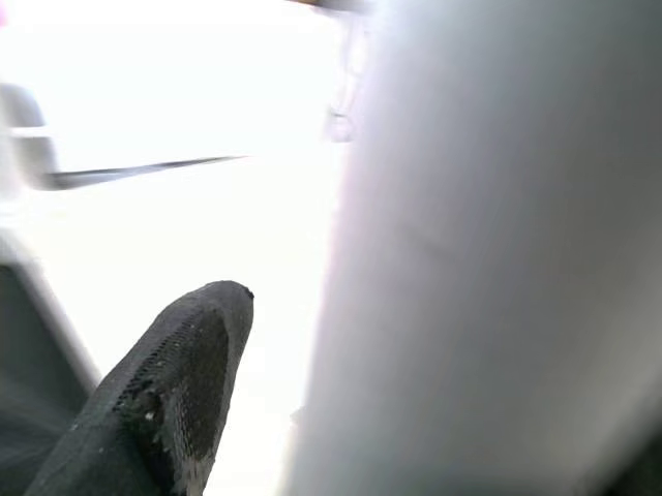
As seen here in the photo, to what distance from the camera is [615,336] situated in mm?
76

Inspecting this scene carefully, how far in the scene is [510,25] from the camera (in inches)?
2.96

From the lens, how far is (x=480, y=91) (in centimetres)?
9.5

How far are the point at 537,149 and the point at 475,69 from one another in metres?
0.022

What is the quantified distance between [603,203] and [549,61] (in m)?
0.036

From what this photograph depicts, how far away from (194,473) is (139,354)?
0.023 metres

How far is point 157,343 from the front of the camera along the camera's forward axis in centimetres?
6.5

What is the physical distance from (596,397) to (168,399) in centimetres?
7.8

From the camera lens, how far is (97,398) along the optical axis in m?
0.065

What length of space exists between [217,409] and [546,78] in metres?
0.106

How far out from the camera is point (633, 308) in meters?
0.074

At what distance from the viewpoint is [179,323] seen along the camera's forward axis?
0.067 m

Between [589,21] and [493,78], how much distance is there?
1.9cm

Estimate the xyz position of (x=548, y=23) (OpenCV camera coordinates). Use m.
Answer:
(0.040, -0.040, 0.075)

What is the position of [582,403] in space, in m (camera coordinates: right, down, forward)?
(0.050, 0.032, 0.082)

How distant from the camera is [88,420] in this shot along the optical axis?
0.202 feet

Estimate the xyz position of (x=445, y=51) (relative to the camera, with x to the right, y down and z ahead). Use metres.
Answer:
(0.024, -0.040, 0.086)

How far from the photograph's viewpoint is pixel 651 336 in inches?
2.92
